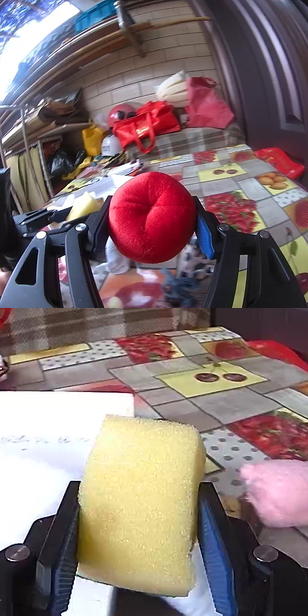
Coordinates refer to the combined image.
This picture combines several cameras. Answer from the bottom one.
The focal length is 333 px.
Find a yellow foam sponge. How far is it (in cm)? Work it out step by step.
Pixel: (141, 502)
Endpoints: (79, 500), (197, 511)
Apparent size = sqrt((197 - 79)^2 + (511 - 500)^2) = 119 px
Actual size: about 3.9 cm
Depth = focal length * actual size / apparent size = 333 * 3.9 / 119 = 10.9 cm
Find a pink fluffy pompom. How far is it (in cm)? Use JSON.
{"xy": [286, 494], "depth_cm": 20.7}
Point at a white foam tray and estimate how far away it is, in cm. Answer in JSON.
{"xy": [36, 405], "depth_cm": 36.6}
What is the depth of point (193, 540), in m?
0.103
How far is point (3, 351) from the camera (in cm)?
74.2
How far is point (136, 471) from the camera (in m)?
0.111
